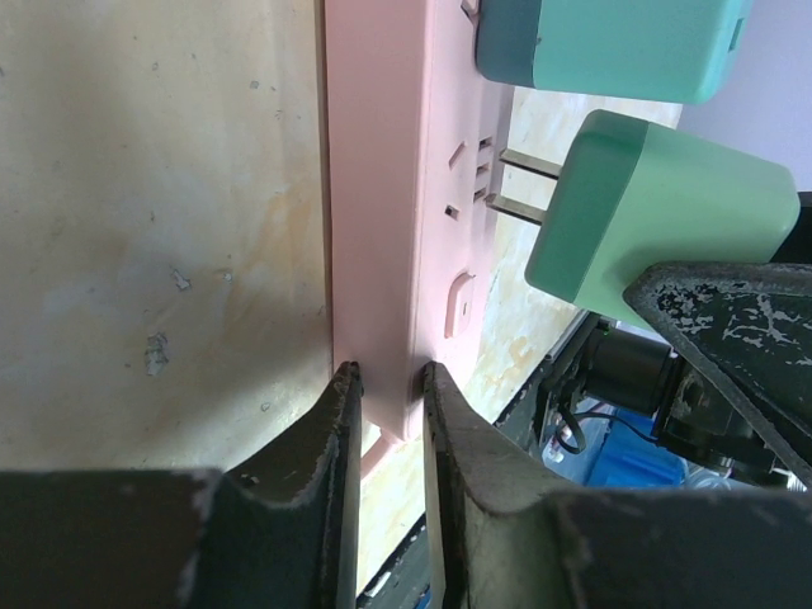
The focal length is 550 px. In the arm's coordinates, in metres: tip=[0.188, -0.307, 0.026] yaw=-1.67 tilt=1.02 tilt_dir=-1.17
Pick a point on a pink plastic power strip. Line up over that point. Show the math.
Pink plastic power strip: at (379, 189)
Where the gripper would land: (393, 375)
Error right in the image ≈ -0.007 m
Error up in the image ≈ 0.053 m
Image right, in the arm's axes = (cos(yaw), sin(yaw)) = (cos(-1.67), sin(-1.67)) = (-0.099, -0.995)
Image up, in the arm's axes = (-sin(yaw), cos(yaw)) = (0.995, -0.099)
Move = error right × image right + error up × image up = -0.007 × (-0.099, -0.995) + 0.053 × (0.995, -0.099) = (0.053, 0.002) m
Target = tip + move = (0.188, -0.307) + (0.053, 0.002) = (0.241, -0.305) m
Length of the move = √(0.053² + 0.002²) = 0.053 m
Lined up already (within 0.02 m)? 0.053 ≥ 0.02, so no
